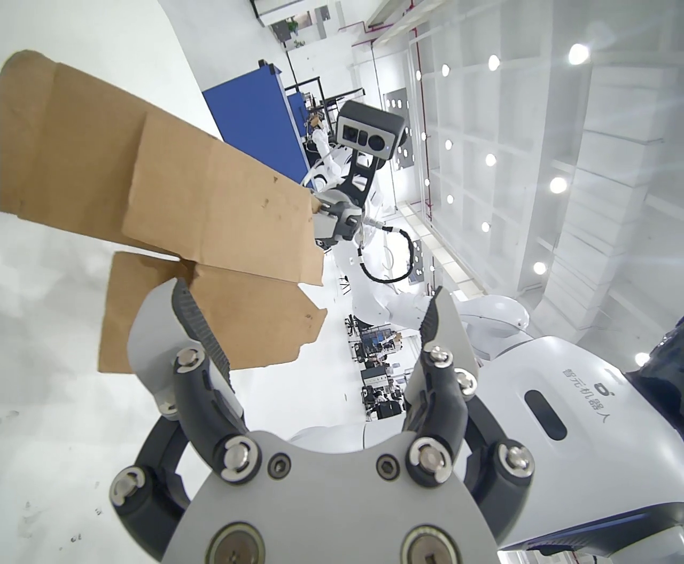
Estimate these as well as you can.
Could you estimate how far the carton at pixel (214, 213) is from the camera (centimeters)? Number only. 15.2
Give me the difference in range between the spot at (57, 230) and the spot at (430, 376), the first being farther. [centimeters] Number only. 10.8
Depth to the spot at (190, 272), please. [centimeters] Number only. 15.1
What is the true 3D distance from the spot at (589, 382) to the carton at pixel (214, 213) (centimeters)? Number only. 47.8
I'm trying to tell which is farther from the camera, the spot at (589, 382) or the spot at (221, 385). spot at (589, 382)
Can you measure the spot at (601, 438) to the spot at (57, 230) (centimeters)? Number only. 58.8
